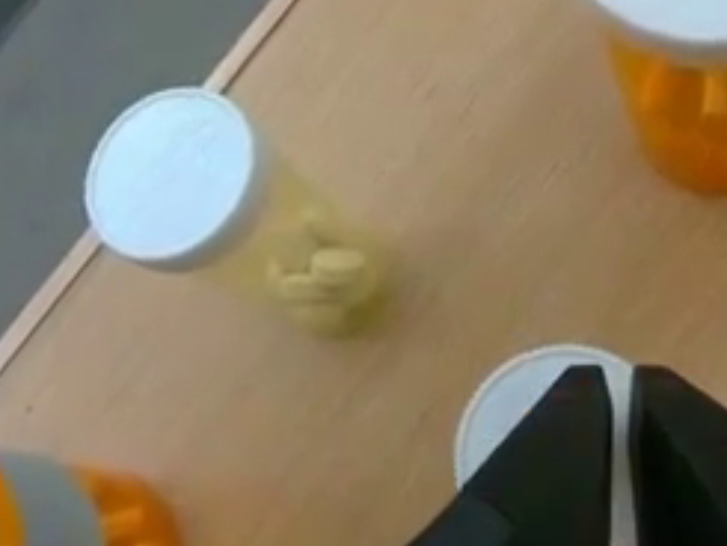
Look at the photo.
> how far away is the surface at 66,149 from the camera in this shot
Approx. 141.6 centimetres
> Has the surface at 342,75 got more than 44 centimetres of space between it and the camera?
No
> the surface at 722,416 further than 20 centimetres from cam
No
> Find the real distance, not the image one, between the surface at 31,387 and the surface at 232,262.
Approx. 8.8 centimetres
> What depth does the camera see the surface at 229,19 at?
Approx. 137.6 centimetres
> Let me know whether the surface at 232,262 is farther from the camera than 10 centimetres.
Yes
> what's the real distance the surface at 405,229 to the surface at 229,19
Approx. 124.4 centimetres
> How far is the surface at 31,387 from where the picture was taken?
Approx. 21.7 centimetres
